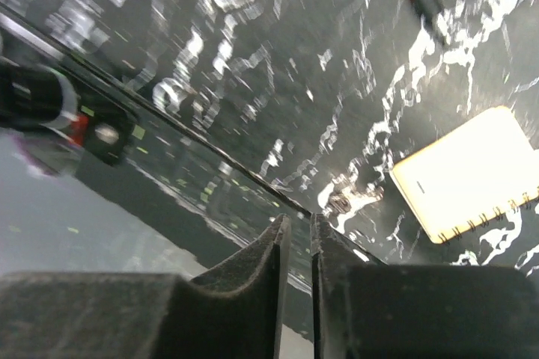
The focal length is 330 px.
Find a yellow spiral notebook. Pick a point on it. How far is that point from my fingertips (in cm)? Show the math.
Where the fingertips would meet: pixel (298, 221), depth: about 14.9 cm
Yellow spiral notebook: pixel (466, 181), depth: about 27.8 cm
Forward = object depth - fingertip depth = 27.8 - 14.9 = 12.9 cm
Right of the fingertips: about 13.7 cm
Down from the fingertips: about -1.9 cm
Distance = sqrt(forward^2 + right^2 + down^2) = sqrt(12.9^2 + 13.7^2 + (-1.9)^2) = 18.9 cm
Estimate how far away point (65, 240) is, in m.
0.412
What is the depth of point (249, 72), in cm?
31.8
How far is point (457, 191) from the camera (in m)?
0.280
